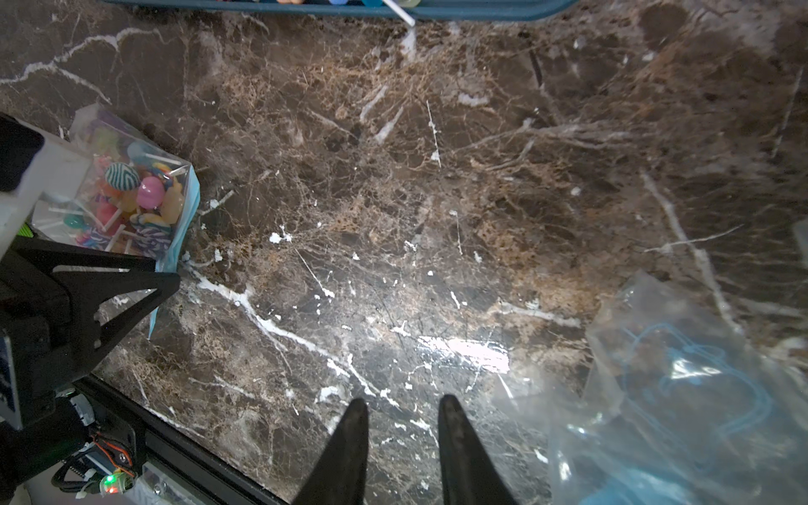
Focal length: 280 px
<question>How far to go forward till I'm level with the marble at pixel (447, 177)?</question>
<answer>Around 9.8 cm</answer>
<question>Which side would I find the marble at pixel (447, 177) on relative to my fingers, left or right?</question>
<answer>Right</answer>
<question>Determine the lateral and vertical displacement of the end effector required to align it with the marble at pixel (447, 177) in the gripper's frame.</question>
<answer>Right: 2.4 cm / up: 5.1 cm</answer>
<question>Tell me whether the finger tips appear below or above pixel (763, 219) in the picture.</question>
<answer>Below</answer>
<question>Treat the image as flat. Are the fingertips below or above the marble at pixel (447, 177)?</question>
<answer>Below</answer>
